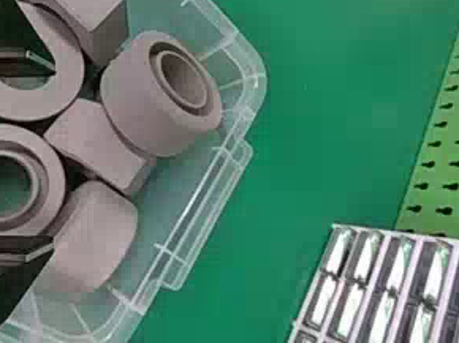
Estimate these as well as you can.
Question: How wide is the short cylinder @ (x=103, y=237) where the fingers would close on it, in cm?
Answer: 5.1 centimetres.

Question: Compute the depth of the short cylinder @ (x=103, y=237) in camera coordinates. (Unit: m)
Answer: 0.263 metres.

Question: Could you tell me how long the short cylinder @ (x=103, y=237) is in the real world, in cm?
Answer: 8.2 centimetres.

